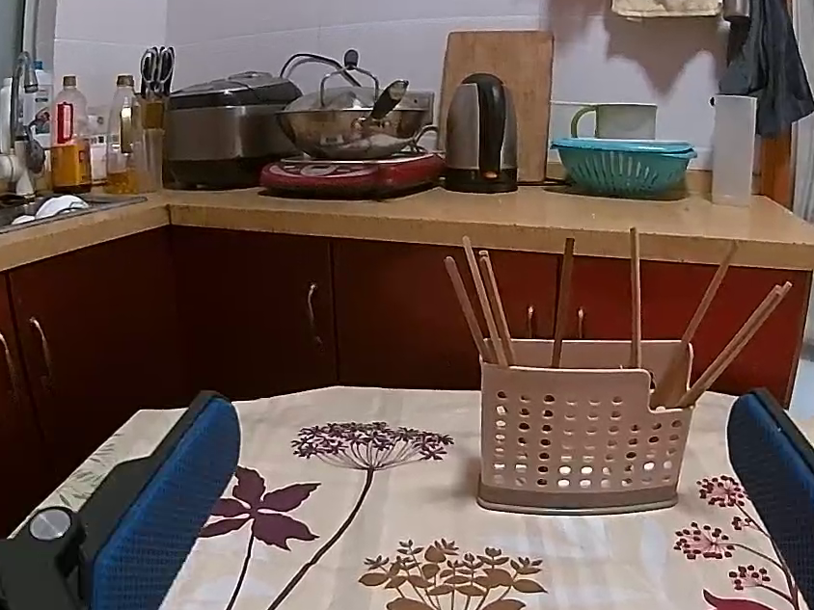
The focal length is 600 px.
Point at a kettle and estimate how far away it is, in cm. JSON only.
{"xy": [483, 124], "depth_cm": 111.3}
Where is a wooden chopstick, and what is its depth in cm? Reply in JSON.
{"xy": [777, 294], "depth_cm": 39.9}
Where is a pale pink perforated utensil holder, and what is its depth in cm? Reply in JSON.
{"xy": [574, 437], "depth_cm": 46.9}
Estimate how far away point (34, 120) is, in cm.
106.2
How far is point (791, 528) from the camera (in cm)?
8.1
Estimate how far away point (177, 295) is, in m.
1.031
